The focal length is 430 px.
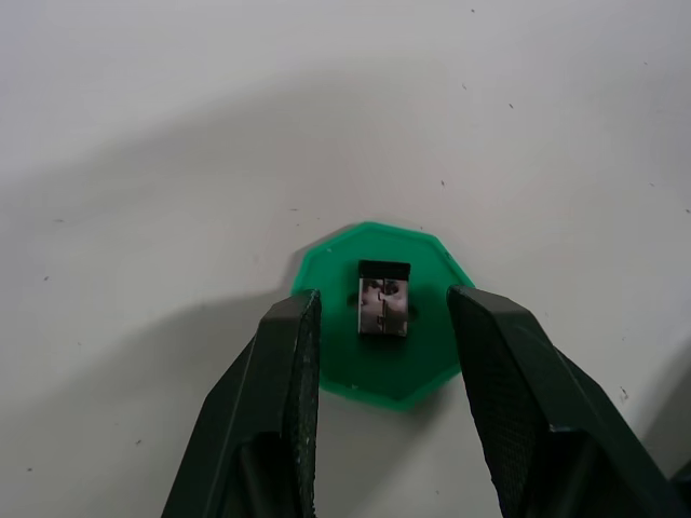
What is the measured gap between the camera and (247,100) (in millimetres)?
137

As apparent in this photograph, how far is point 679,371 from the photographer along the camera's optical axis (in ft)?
0.336

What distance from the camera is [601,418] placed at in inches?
2.31

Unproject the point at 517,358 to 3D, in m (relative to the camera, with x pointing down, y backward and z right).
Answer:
(0.015, -0.065, 0.027)

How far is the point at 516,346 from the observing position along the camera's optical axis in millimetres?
67

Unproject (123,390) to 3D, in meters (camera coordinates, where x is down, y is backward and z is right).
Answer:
(0.030, -0.098, -0.050)

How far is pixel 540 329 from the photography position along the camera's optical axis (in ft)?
0.233

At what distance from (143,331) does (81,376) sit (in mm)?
16

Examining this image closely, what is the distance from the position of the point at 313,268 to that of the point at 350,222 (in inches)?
0.69

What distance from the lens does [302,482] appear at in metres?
0.065

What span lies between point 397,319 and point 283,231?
0.040 metres

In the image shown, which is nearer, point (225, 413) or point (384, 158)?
point (225, 413)

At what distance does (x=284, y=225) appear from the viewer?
0.117 meters

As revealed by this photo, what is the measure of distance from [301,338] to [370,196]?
0.059 m

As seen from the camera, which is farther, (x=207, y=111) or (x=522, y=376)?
(x=207, y=111)

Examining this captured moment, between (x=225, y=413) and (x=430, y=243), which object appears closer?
(x=225, y=413)

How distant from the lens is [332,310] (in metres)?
0.103

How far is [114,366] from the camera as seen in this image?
100mm

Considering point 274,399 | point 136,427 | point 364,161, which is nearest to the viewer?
point 274,399

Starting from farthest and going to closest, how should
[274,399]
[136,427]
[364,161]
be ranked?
[364,161] > [136,427] > [274,399]

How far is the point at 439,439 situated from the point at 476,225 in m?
0.057

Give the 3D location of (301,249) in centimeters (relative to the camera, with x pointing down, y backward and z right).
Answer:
(-0.3, -11.3, -1.1)
